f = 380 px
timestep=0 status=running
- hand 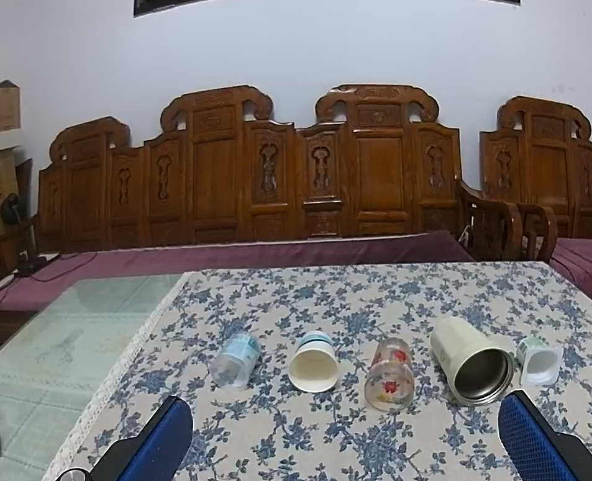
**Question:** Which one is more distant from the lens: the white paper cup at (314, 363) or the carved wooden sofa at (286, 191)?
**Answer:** carved wooden sofa

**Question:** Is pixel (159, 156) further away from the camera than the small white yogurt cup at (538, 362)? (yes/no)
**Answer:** Yes

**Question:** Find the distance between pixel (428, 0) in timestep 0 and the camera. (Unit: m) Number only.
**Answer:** 1.41

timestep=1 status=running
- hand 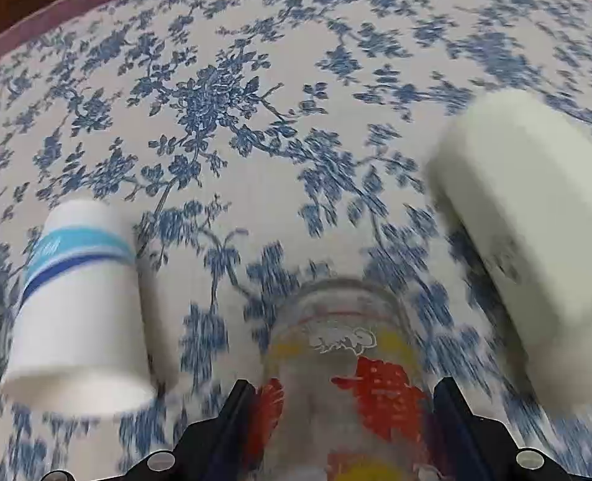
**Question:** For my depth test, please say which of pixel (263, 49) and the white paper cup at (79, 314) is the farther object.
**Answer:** pixel (263, 49)

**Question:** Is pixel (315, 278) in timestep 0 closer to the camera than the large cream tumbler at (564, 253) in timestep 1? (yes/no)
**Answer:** No

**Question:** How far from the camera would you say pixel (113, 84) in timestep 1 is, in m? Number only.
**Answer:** 0.28

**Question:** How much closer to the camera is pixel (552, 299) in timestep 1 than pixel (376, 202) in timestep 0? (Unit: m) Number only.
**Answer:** 1.46

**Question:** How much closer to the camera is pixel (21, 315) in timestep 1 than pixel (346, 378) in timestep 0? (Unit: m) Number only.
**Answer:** 0.41

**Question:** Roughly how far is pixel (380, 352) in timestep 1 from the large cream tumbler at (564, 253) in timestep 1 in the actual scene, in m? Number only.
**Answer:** 0.07

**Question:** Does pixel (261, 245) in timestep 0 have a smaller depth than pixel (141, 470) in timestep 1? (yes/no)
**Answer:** No

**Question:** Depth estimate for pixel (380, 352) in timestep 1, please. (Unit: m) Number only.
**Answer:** 0.10

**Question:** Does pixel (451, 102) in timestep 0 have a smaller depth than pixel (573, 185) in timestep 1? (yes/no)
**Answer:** No

